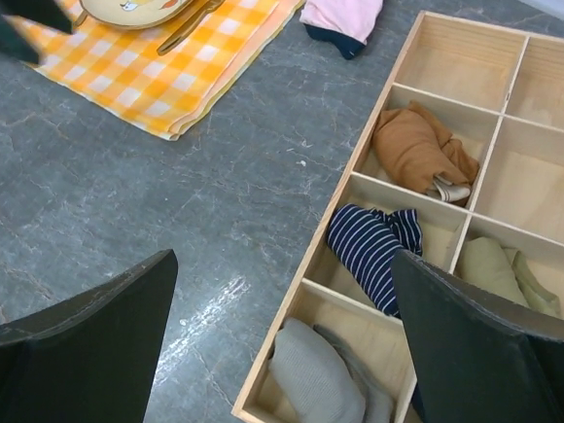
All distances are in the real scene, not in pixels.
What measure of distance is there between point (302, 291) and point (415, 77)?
11.12 inches

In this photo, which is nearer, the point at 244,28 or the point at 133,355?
the point at 133,355

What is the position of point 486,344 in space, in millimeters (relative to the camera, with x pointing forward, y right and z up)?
(80, 44, -28)

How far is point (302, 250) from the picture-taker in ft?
1.235

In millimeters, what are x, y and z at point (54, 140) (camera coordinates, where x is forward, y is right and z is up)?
(481, -286, 90)

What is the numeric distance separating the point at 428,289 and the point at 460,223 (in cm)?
24.9

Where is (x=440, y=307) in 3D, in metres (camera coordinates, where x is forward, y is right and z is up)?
(0.104, 0.043, -0.026)

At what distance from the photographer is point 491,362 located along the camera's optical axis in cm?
7.8

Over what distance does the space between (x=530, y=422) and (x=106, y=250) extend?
0.411 m

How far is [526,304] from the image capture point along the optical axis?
288 millimetres

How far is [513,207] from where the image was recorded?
359 millimetres

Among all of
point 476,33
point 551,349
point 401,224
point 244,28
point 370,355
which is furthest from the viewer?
point 244,28

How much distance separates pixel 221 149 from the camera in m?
0.438

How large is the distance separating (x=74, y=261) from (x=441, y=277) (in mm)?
402

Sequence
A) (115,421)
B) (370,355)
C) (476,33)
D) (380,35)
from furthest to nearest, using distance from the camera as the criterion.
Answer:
(380,35) → (476,33) → (370,355) → (115,421)

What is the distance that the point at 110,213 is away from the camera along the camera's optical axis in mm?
425

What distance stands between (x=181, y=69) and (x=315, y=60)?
0.568 ft

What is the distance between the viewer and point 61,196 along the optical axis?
44.4cm

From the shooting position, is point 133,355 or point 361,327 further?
point 361,327

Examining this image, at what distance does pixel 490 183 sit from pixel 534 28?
230 mm

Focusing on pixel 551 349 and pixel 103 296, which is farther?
pixel 103 296

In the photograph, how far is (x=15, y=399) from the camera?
6.3cm

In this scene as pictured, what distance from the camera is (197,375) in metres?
0.343
